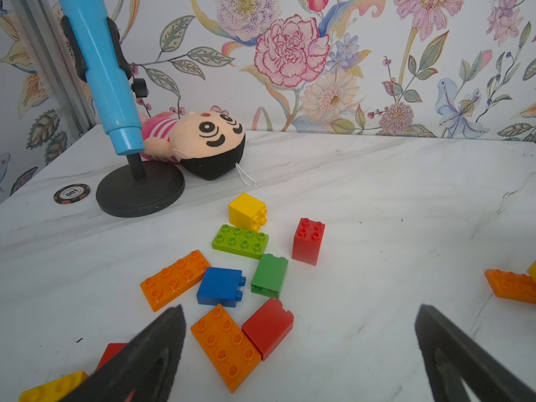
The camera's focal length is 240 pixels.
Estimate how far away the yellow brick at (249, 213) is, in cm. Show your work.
Real span ≈ 5.4 cm
Edge pixels: (229, 204), (266, 222)
Apparent span = sqrt((266 - 229)^2 + (222 - 204)^2) = 41 px
Depth = focal length * real span / apparent span = 240 * 5.4 / 41 = 31.6 cm
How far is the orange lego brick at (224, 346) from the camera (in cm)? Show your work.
Real span ≈ 6.3 cm
Edge pixels: (203, 317), (247, 376)
Apparent span = sqrt((247 - 203)^2 + (376 - 317)^2) = 74 px
Depth = focal length * real span / apparent span = 240 * 6.3 / 74 = 20.4 cm
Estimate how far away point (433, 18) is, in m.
0.513
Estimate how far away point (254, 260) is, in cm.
29.2
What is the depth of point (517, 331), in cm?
25.8
